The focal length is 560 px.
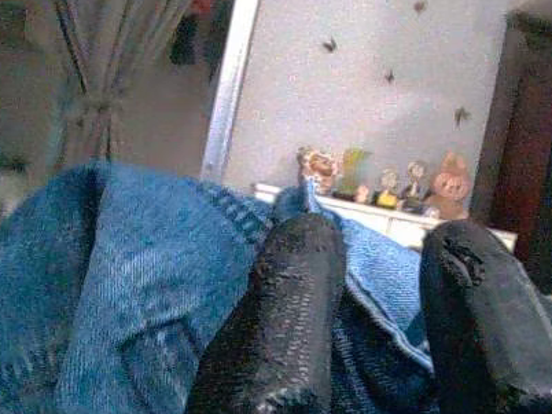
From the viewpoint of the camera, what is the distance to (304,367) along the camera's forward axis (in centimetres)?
6.1

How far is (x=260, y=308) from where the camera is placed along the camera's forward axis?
6.9 centimetres

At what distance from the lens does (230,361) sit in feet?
0.213

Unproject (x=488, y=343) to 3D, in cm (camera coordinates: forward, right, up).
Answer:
(6.2, 2.4, -1.6)

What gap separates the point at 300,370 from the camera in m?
0.061

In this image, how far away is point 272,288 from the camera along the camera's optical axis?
0.071 m

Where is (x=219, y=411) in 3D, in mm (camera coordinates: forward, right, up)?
(61, -6, -22)

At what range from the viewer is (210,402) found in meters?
0.062

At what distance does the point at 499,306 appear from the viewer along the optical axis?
0.066 meters

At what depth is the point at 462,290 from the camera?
7.2cm

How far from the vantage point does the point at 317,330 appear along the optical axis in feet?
0.218
